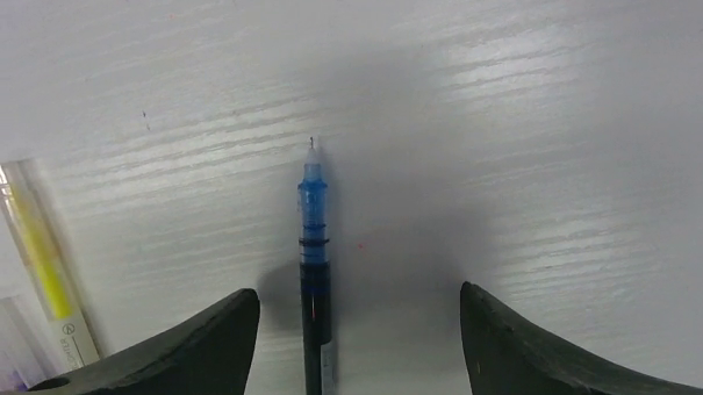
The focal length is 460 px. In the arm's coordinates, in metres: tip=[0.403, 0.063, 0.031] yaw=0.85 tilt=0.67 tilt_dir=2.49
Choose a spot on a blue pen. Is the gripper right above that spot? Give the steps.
Blue pen: at (314, 339)
Spot straight below the gripper: (358, 292)
Gap right in the picture: about -0.014 m
Gap up in the picture: about -0.015 m
Picture right, in the arm's axes = (cos(yaw), sin(yaw)) = (cos(0.85), sin(0.85)) = (0.660, 0.751)
Picture up, in the arm's axes = (-sin(yaw), cos(yaw)) = (-0.751, 0.660)
Move = gap right * picture right + gap up * picture up = -0.014 * (0.660, 0.751) + (-0.015) * (-0.751, 0.660) = (0.002, -0.020) m
New position = tip + move = (0.403, 0.063) + (0.002, -0.020) = (0.405, 0.043) m
Distance to move = sqrt(0.002^2 + (-0.020)^2) = 0.02010 m
Lined up (within 0.02 m)? 0.02010 >= 0.02, so no
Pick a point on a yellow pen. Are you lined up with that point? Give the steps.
Yellow pen: at (41, 258)
Spot straight below the gripper: (358, 292)
Gap right in the picture: about -0.108 m
Gap up in the picture: about 0.012 m
Picture right, in the arm's axes = (cos(yaw), sin(yaw)) = (cos(0.85), sin(0.85)) = (0.660, 0.751)
Picture up, in the arm's axes = (-sin(yaw), cos(yaw)) = (-0.751, 0.660)
Move = gap right * picture right + gap up * picture up = -0.108 * (0.660, 0.751) + 0.012 * (-0.751, 0.660) = (-0.080, -0.073) m
New position = tip + move = (0.403, 0.063) + (-0.080, -0.073) = (0.323, -0.010) m
Distance to move = sqrt((-0.080)^2 + (-0.073)^2) = 0.108 m
Lined up (within 0.02 m)? 0.108 >= 0.02, so no
